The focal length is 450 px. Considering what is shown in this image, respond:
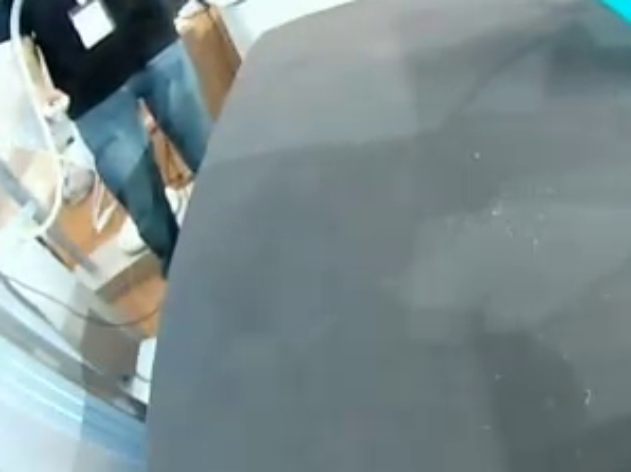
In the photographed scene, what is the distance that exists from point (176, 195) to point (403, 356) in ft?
6.188

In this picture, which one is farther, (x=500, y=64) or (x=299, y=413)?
(x=500, y=64)

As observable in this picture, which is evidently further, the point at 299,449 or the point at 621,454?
the point at 299,449

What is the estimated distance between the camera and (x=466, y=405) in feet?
0.845

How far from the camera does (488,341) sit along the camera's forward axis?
0.920 ft

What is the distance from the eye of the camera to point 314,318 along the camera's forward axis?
0.355m

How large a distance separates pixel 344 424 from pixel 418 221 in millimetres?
183

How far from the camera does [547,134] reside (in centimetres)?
39.6

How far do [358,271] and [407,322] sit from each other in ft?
0.225

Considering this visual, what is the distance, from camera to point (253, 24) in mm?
1412

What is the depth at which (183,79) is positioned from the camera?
1186 millimetres

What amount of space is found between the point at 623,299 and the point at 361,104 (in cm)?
39.4

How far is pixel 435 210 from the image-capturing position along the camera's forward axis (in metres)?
0.380

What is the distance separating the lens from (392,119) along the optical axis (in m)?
0.500

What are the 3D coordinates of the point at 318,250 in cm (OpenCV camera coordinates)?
(0.3, 1.3, 40.3)

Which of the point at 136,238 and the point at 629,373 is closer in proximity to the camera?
the point at 629,373

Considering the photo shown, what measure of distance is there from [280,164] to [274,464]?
0.337m

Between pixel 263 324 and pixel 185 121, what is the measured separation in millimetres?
1039

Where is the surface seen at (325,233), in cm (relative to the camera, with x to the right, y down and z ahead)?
(0.9, -0.2, 41.4)

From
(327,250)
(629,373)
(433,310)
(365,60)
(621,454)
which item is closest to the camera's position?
(621,454)

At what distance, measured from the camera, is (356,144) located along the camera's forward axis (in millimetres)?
491

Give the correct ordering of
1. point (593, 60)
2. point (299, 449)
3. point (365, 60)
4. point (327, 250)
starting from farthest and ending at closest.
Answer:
point (365, 60), point (593, 60), point (327, 250), point (299, 449)

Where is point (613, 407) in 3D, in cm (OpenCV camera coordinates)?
(18.1, 10.2, 21.3)
